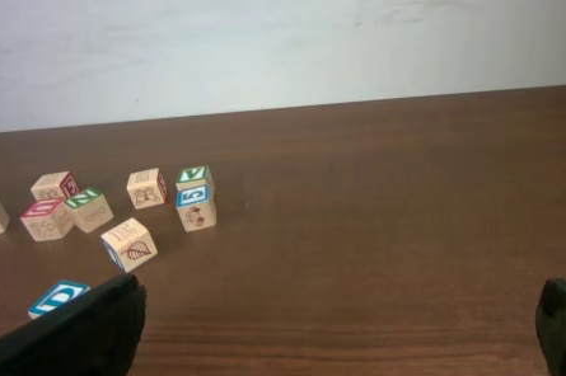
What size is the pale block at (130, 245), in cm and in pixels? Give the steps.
Real span ≈ 3.9 cm
Endpoints: (118, 225), (140, 263)
Span in the image = √((140 − 118)² + (263 − 225)²) = 44 px
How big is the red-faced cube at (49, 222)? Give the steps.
Real span ≈ 4.1 cm
Endpoints: (38, 202), (58, 237)
Span in the image = √((58 − 38)² + (237 − 202)²) = 40 px
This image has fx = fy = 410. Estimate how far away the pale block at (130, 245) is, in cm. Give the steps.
Depth = focal length × real span / span in the image = 410 × 3.9 / 44 = 36.3 cm
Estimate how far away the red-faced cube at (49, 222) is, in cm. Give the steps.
Depth = focal length × real span / span in the image = 410 × 4.1 / 40 = 42.0 cm
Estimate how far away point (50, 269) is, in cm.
37.0
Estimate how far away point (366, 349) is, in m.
0.27
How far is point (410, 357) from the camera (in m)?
0.26
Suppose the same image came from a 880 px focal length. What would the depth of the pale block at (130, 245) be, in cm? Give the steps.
Depth = focal length × real span / span in the image = 880 × 3.9 / 44 = 78.0 cm
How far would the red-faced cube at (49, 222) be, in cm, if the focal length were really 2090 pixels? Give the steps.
Depth = focal length × real span / span in the image = 2090 × 4.1 / 40 = 214.2 cm
